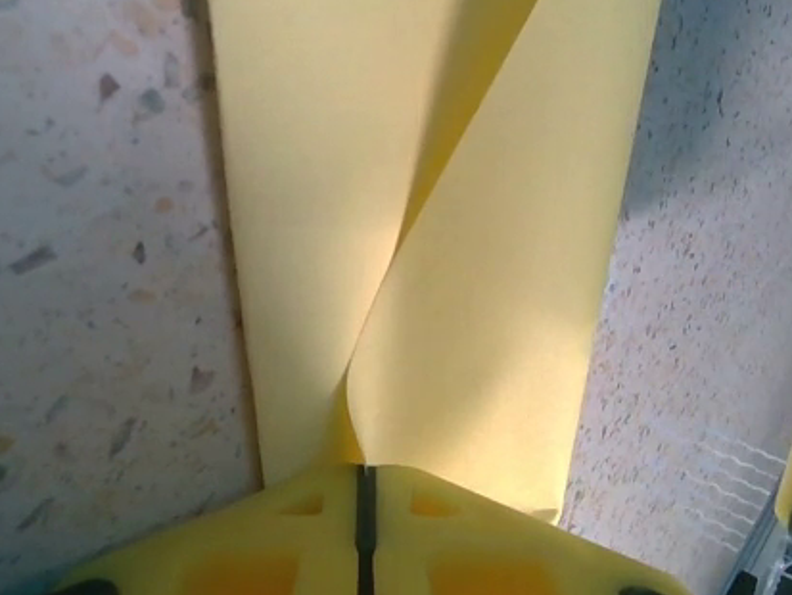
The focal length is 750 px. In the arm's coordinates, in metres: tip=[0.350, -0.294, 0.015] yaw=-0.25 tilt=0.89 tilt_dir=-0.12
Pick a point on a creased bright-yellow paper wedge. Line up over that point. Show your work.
Creased bright-yellow paper wedge: at (321, 152)
Where the gripper would land: (339, 485)
Error right in the image ≈ -0.003 m
Error up in the image ≈ 0.046 m
Image right, in the arm's axes = (cos(yaw), sin(yaw)) = (cos(-0.25), sin(-0.25)) = (0.969, -0.247)
Image up, in the arm's axes = (-sin(yaw), cos(yaw)) = (0.247, 0.969)
Move = error right × image right + error up × image up = -0.003 × (0.969, -0.247) + 0.046 × (0.247, 0.969) = (0.008, 0.045) m
Target = tip + move = (0.350, -0.294) + (0.008, 0.045) = (0.358, -0.249) m
Length of the move = √(0.008² + 0.045²) = 0.046 m
Lined up before moving (within 0.02 m)? 0.046 ≥ 0.02, so no
